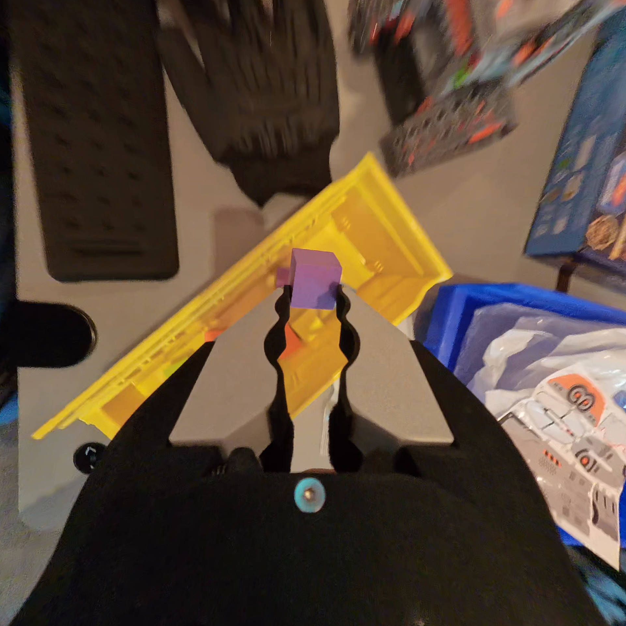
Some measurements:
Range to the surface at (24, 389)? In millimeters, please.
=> 250 mm
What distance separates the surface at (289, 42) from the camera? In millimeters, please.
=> 228 mm
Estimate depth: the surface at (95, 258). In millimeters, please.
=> 229 mm
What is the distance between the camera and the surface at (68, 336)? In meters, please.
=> 0.25 m
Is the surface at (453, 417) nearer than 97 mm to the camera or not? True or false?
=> True
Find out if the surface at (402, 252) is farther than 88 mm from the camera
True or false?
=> True
